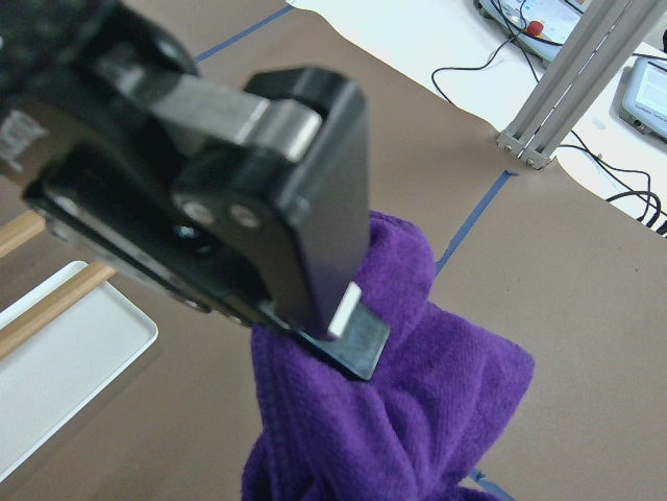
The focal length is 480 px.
**Does the spot at pixel 6,183 lie beyond 30 centimetres of the camera?**
Yes.

**From the camera, how far is the spot at pixel 190,231, in cm? Leave out the unit.**
10.5

**How far does the camera sit from the spot at pixel 299,104, in cm? Leave out the unit.**
7.7

**Tell me the distance from the camera to the spot at pixel 151,144. Measure in cm. Leave out the unit.**
8.3

